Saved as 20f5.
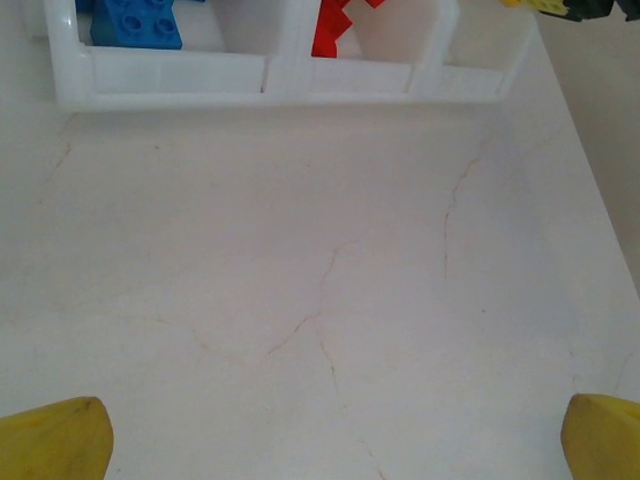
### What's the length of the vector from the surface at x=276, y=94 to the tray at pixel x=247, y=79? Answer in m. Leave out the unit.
0.020

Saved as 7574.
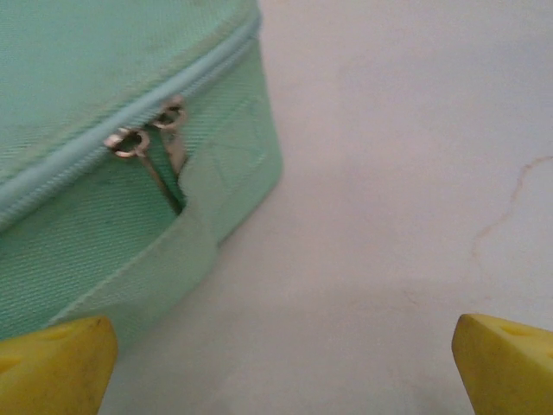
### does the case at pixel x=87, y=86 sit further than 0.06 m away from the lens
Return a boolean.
True

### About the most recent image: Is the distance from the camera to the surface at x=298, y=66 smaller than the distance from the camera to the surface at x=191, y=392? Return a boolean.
False

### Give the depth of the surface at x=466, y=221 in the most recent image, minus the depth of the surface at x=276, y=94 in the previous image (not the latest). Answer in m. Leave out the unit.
-0.106

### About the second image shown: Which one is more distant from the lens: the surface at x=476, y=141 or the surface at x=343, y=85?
surface at x=343, y=85

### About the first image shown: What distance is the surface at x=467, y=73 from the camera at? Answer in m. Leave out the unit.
0.357

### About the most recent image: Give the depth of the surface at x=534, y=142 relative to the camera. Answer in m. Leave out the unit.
0.180

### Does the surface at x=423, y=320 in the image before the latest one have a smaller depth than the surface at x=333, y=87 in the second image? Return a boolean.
False

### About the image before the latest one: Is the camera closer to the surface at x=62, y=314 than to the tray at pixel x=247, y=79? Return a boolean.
True

